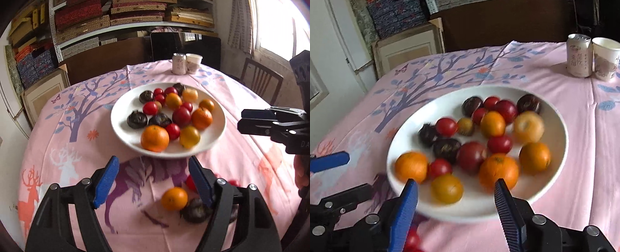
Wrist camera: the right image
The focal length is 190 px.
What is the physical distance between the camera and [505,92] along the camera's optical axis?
0.33m

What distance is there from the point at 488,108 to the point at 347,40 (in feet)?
4.84

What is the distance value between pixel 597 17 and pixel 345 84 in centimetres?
177.0

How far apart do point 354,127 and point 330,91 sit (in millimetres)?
1043

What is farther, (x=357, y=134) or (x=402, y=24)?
(x=402, y=24)

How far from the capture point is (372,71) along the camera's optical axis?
1491 mm

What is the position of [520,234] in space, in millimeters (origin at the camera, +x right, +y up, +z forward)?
(24, -46, 70)

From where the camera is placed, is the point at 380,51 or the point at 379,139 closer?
the point at 379,139

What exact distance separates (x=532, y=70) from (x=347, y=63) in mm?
1417

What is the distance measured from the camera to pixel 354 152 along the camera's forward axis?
0.36m

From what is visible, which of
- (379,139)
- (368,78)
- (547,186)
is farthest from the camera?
(368,78)

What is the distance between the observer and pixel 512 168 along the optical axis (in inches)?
7.71

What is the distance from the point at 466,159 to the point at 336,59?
57.81 inches

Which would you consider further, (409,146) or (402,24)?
(402,24)

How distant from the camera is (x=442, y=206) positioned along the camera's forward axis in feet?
0.67

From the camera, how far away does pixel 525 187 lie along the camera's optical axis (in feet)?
0.66

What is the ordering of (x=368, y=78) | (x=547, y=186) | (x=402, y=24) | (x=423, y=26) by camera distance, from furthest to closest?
1. (x=368, y=78)
2. (x=402, y=24)
3. (x=423, y=26)
4. (x=547, y=186)

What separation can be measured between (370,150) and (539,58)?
48.0 centimetres

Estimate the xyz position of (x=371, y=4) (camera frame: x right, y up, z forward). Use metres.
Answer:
(-0.792, 1.069, 1.256)

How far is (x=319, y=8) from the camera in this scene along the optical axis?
2.968ft

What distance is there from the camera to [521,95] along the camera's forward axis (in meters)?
0.32

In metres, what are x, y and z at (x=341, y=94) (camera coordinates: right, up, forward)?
(-0.949, 0.257, 1.238)

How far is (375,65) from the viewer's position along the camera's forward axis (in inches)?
59.24
